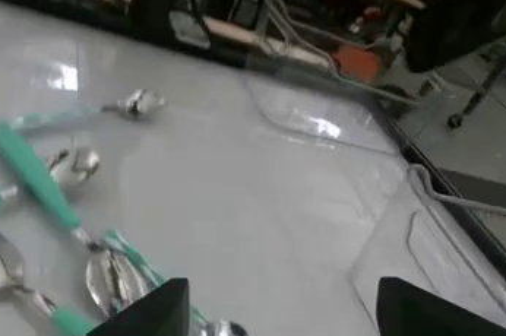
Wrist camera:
Prompt: Say the gripper slides left. Does it end up farther from the plain teal handle @ (x=27, y=165)? Reply YES or NO.
Response: NO

Prompt: Would the gripper's fingertips stop short of the plain teal handle @ (x=27, y=165) on a forward move of 0.3 m? Reply YES or NO.
Response: NO

